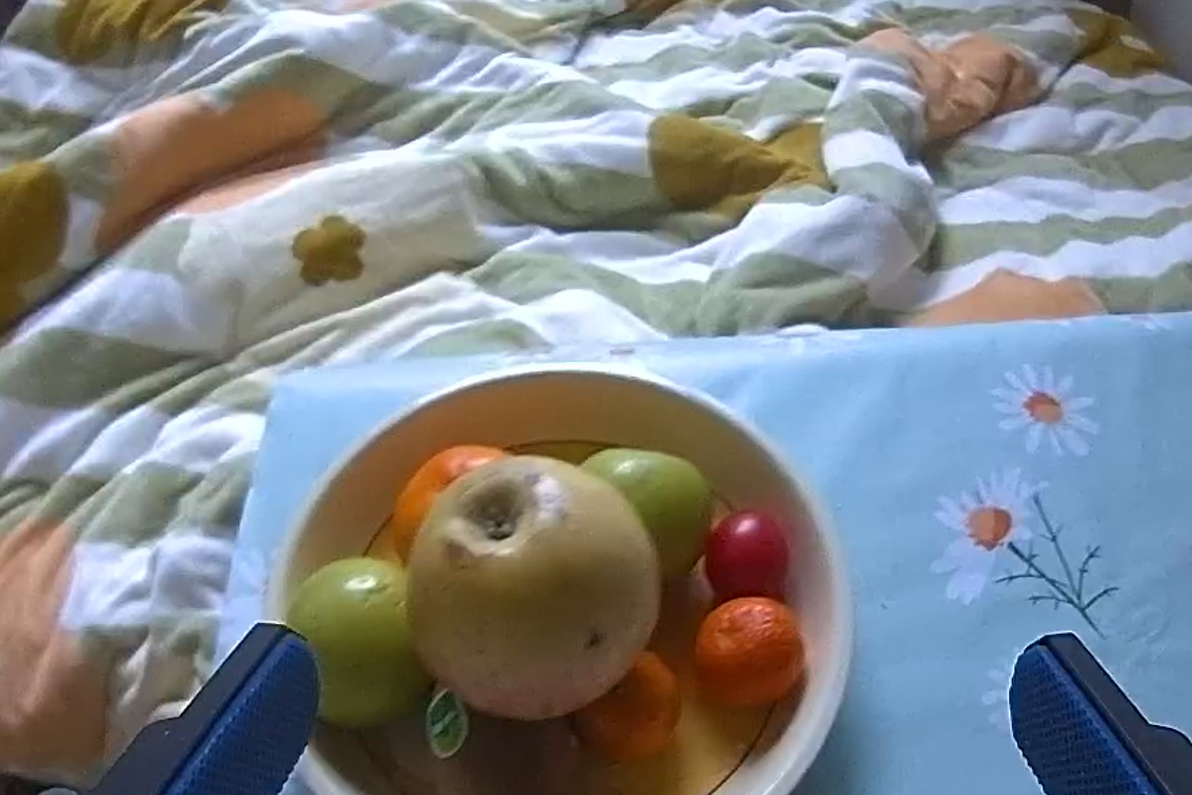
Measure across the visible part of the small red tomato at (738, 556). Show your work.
Real size ≈ 2.9 cm
Opposite edges: (704, 556), (789, 556)
Size in the image = 789 - 704 = 85 px
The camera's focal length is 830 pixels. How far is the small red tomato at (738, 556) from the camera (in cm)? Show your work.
Distance from the camera = focal length × real size / size in the image = 830 × 2.9 / 85 = 28.3 cm
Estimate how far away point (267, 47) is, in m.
0.723
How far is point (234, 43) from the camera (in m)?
0.730
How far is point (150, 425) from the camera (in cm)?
58.2
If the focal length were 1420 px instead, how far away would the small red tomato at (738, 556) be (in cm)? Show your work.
Distance from the camera = focal length × real size / size in the image = 1420 × 2.9 / 85 = 48.4 cm
